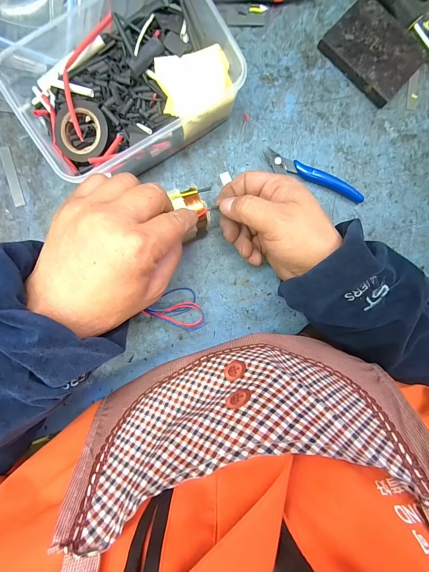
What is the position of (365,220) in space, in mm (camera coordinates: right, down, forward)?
(184, -79, 329)

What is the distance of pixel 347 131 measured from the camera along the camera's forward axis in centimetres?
32.2

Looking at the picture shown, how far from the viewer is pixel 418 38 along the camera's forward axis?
0.315 metres

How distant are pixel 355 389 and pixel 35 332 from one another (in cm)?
22.6

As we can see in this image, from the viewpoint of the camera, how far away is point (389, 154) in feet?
1.069

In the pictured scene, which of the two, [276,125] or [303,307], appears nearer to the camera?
[303,307]

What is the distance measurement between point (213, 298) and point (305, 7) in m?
0.360

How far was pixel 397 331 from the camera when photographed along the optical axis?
245 millimetres

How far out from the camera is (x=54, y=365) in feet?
0.613

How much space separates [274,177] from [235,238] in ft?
0.222

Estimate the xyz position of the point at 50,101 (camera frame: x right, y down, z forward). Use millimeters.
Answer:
(-163, -184, 276)

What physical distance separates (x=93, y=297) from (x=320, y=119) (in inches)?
12.62

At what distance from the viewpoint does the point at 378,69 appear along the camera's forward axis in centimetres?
30.7

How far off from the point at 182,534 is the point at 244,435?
58 mm

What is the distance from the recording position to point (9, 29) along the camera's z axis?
0.903 feet

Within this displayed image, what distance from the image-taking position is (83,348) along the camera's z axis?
0.182m

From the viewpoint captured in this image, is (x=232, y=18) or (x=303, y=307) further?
(x=232, y=18)

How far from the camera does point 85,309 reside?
7.44 inches

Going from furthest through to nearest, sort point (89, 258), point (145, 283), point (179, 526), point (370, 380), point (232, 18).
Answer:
point (232, 18)
point (370, 380)
point (145, 283)
point (89, 258)
point (179, 526)

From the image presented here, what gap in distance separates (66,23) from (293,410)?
40.3cm

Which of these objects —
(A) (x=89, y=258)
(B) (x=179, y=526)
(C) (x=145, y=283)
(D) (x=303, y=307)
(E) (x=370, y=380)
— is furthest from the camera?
(D) (x=303, y=307)

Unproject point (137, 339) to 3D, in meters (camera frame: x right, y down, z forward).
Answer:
(-0.088, 0.062, 0.321)

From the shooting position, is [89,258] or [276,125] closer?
[89,258]
